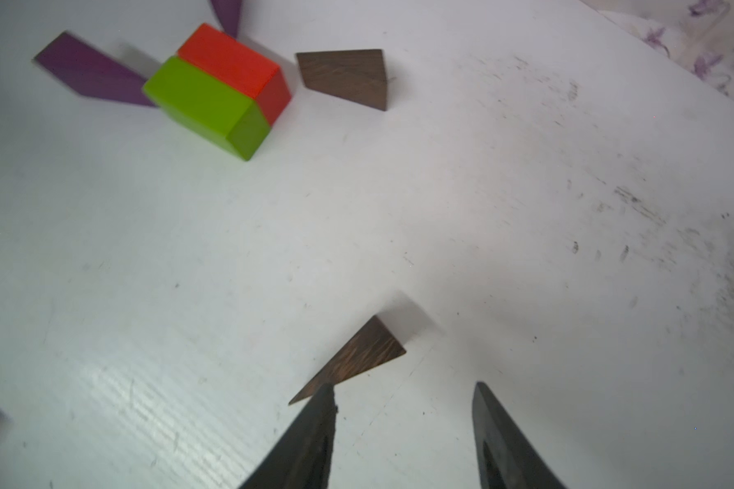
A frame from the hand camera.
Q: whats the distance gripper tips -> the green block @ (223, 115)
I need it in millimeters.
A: 179 mm
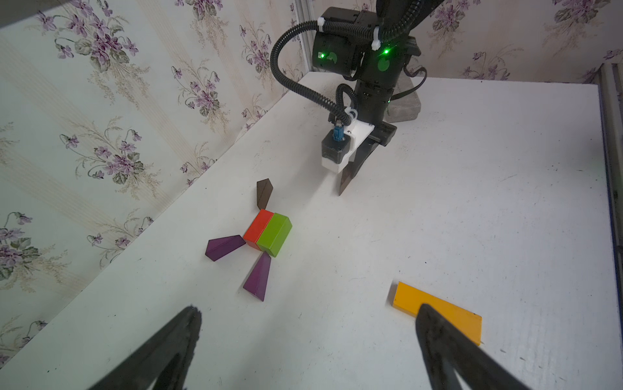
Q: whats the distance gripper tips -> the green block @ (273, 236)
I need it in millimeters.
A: 268 mm
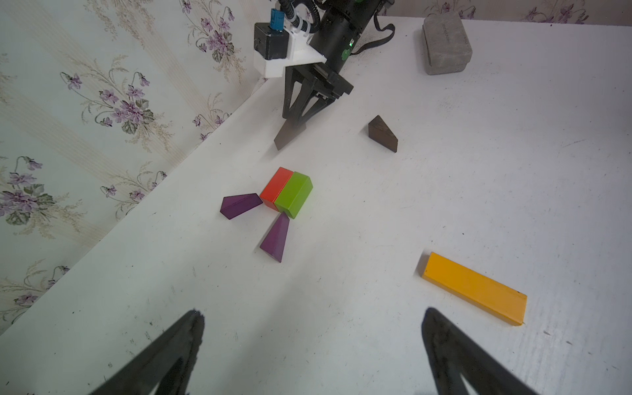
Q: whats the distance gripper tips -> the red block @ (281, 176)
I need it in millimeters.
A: 277 mm
